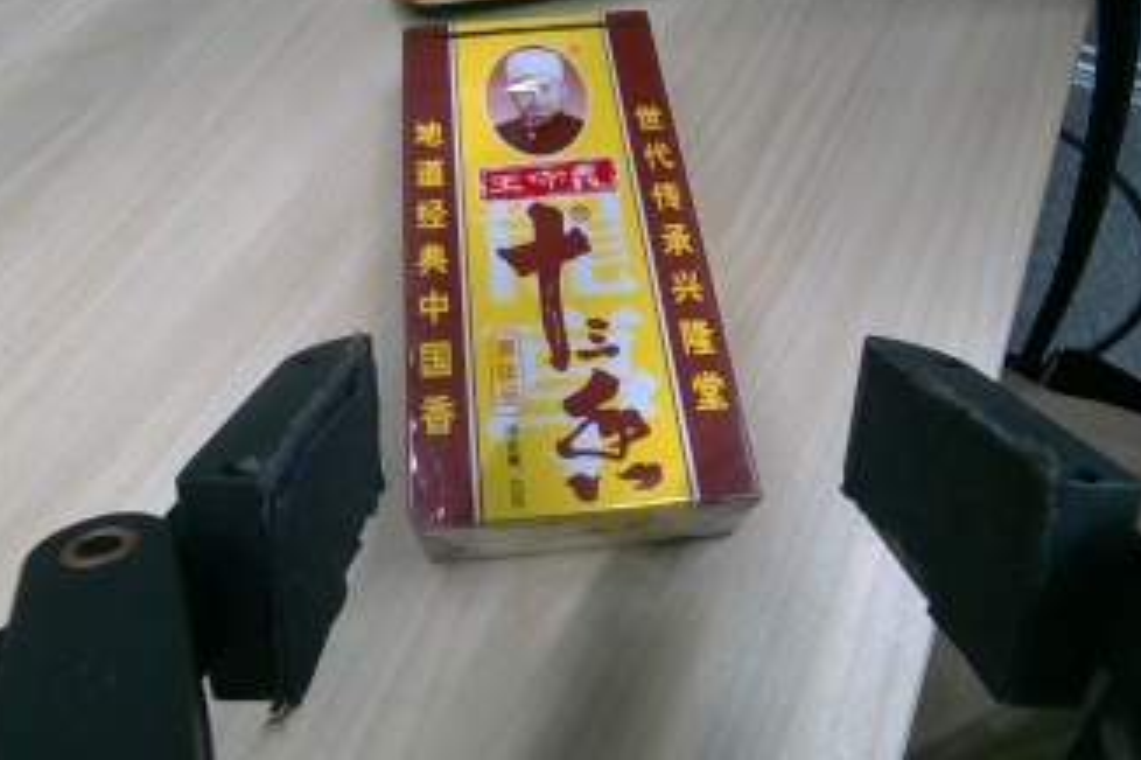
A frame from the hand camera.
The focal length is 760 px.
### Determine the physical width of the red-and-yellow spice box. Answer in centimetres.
5.7 cm

